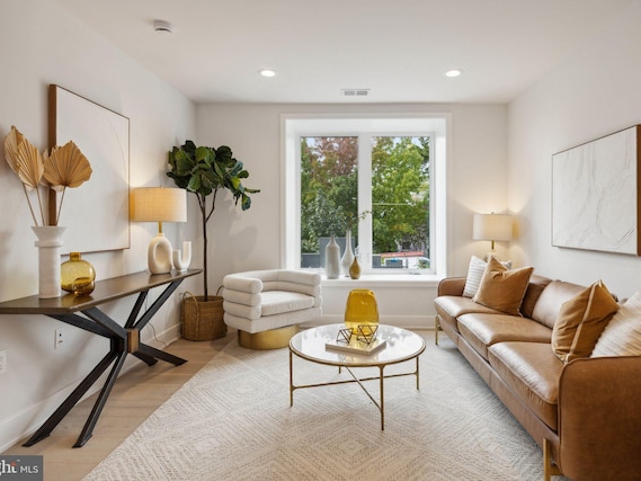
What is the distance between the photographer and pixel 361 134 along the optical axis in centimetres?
502

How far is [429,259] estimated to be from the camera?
5002 millimetres

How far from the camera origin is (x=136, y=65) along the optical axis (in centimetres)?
337

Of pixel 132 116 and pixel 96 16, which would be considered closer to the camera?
pixel 96 16

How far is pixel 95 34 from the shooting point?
2.84 m

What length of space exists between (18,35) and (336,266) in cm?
335

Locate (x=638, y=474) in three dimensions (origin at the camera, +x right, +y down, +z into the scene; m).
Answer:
(1.25, 0.92, 1.54)

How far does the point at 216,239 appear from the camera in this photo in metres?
4.60

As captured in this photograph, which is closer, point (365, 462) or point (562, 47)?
point (365, 462)

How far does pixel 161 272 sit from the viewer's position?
328 cm

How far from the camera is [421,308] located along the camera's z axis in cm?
451

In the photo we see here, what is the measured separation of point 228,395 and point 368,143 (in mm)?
3483

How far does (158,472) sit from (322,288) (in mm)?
2812

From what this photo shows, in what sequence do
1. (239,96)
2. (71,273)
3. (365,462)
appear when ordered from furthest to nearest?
(239,96) → (71,273) → (365,462)

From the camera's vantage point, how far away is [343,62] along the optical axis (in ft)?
11.0

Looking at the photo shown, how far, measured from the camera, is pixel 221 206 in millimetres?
4582

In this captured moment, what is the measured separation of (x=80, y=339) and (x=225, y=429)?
1235 millimetres

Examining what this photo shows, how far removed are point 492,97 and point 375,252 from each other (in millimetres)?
2200

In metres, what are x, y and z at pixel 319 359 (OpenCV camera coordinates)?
(-0.01, 0.67, 2.24)

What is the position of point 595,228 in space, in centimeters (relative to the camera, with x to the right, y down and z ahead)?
(198, -9, 284)

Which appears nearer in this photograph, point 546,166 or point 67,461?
point 67,461

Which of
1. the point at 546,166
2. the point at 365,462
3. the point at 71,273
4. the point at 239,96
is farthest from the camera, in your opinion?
the point at 239,96

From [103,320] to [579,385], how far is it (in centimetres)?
245
